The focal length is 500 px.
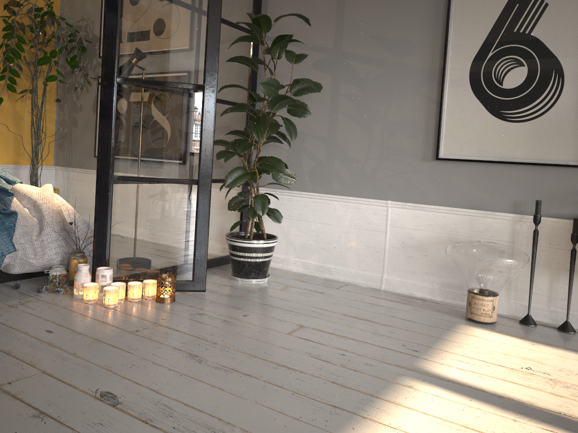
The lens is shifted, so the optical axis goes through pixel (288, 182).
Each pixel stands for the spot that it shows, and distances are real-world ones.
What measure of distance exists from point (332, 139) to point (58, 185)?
3336 mm

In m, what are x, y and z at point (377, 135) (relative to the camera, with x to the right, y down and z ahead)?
(0.60, -0.32, 3.39)

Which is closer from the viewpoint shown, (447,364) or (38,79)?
(447,364)

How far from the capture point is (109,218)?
284 centimetres

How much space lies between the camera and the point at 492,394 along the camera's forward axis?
6.11 feet

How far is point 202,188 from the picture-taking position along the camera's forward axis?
2924 millimetres

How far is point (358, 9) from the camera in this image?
3.46 metres

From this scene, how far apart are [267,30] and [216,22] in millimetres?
404

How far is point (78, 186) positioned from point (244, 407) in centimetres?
414

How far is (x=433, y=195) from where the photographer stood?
3182 mm

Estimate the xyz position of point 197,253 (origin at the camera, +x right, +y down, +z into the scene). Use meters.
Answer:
(-0.54, 0.42, 2.94)

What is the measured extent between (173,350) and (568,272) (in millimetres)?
2158

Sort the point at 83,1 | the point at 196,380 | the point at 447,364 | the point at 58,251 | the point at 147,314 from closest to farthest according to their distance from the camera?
the point at 196,380, the point at 447,364, the point at 147,314, the point at 58,251, the point at 83,1

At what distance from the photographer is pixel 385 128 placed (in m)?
3.36

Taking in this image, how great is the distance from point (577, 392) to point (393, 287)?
145 cm

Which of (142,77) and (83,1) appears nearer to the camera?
(142,77)

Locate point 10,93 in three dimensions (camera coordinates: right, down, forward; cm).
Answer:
(-277, -89, 496)

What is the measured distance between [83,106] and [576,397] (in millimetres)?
4834

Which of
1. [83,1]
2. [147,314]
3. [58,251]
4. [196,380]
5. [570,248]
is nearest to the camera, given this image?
[196,380]

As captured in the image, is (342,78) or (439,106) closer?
(439,106)

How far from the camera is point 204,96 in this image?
290 centimetres

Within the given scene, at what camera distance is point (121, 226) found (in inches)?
113

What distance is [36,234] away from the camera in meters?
2.97
